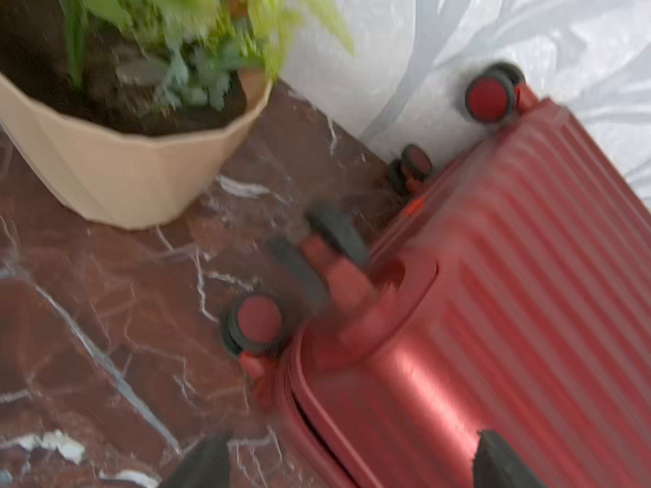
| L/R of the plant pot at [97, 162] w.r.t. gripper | left |
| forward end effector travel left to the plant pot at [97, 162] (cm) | 17 |
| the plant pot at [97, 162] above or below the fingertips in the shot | above |
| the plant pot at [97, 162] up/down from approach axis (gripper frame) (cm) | up by 2 |
